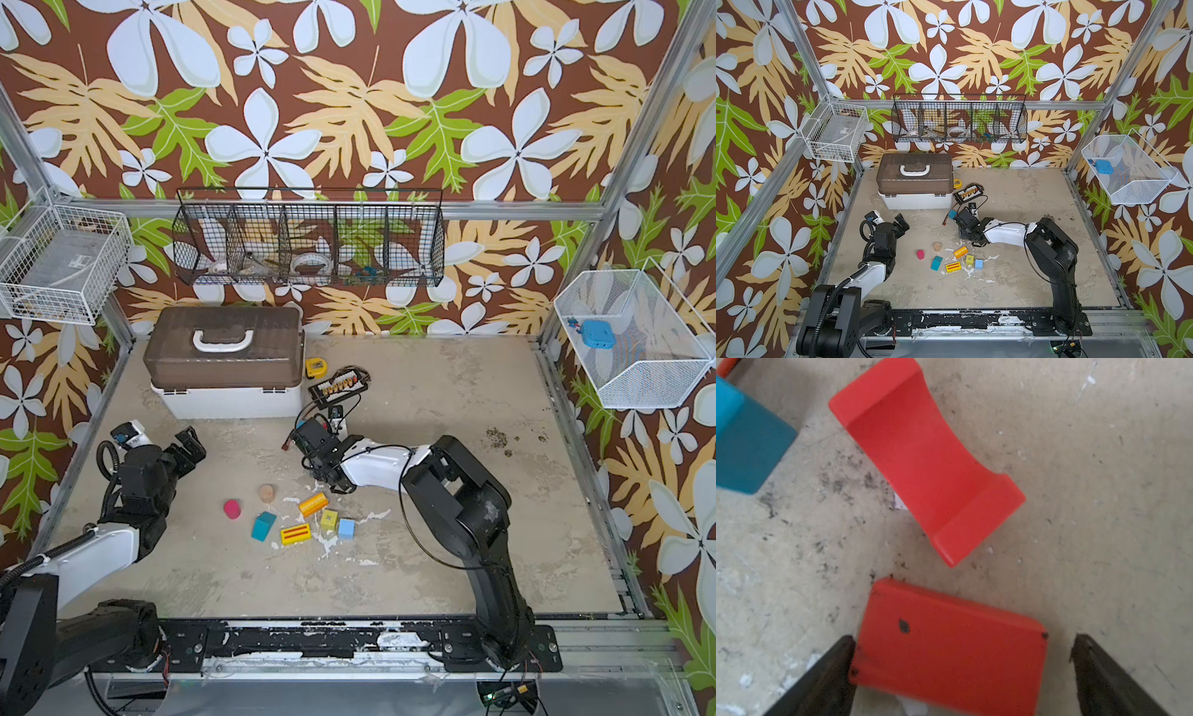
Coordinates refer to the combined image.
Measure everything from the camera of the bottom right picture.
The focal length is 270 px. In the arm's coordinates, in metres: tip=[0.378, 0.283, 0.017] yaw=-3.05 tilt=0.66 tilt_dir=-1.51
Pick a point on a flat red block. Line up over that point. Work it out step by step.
Flat red block: at (952, 655)
Going straight down, the gripper lands at: (961, 651)
Offset right in the image ~ -0.004 m
Offset up in the image ~ 0.002 m
Image right, in the arm's axes = (cos(yaw), sin(yaw)) = (cos(-3.05), sin(-3.05)) = (-0.996, -0.091)
Image up, in the arm's axes = (-sin(yaw), cos(yaw)) = (0.091, -0.996)
Move = offset right * image right + offset up * image up = -0.004 * (-0.996, -0.091) + 0.002 * (0.091, -0.996) = (0.004, -0.002) m
Target = tip + move = (0.378, 0.283) + (0.004, -0.002) = (0.382, 0.281) m
Length of the move = sqrt(0.004**2 + (-0.002)**2) = 0.004 m
Lined up before moving (within 0.02 m)? 0.004 < 0.02, so yes
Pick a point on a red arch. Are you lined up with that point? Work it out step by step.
Red arch: at (926, 454)
Going straight down, the gripper lands at: (961, 651)
Offset right in the image ~ -0.013 m
Offset up in the image ~ 0.064 m
Image right, in the arm's axes = (cos(yaw), sin(yaw)) = (cos(-3.05), sin(-3.05)) = (-0.996, -0.091)
Image up, in the arm's axes = (-sin(yaw), cos(yaw)) = (0.091, -0.996)
Move = offset right * image right + offset up * image up = -0.013 * (-0.996, -0.091) + 0.064 * (0.091, -0.996) = (0.019, -0.063) m
Target = tip + move = (0.378, 0.283) + (0.019, -0.063) = (0.397, 0.220) m
Length of the move = sqrt(0.019**2 + (-0.063)**2) = 0.066 m
Lined up (within 0.02 m)? 0.066 >= 0.02, so no
